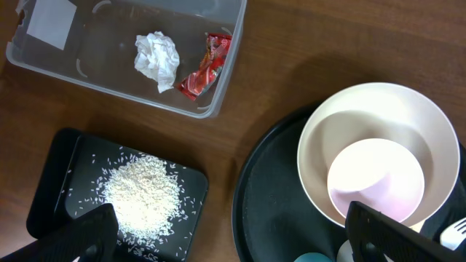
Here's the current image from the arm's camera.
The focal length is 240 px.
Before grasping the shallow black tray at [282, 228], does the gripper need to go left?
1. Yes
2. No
2
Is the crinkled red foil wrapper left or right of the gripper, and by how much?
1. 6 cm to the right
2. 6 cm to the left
2
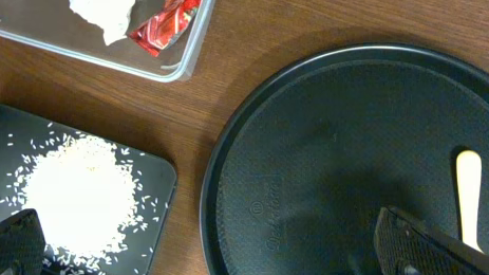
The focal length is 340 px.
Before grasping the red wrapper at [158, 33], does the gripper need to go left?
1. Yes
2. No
1
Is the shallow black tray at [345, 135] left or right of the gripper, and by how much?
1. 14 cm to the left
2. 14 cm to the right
2
